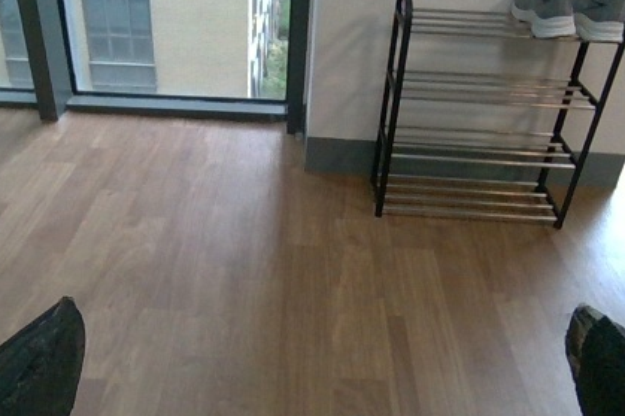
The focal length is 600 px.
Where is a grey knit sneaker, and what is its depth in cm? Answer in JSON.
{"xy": [540, 3], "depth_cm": 115.5}
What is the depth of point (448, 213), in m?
1.35
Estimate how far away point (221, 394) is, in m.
0.92
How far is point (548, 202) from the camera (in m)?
1.40
